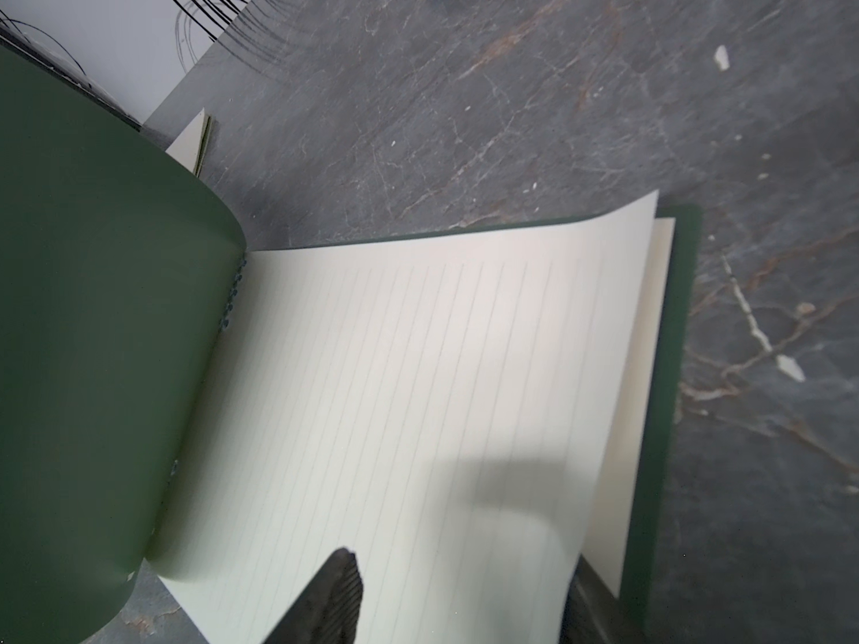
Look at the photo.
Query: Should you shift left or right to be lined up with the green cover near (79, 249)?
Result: left
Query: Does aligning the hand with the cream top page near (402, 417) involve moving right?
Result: no
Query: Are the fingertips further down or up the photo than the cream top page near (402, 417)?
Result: down
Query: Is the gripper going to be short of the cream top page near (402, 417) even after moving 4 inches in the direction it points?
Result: no
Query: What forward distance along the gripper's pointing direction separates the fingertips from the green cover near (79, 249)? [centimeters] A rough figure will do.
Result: 9 centimeters
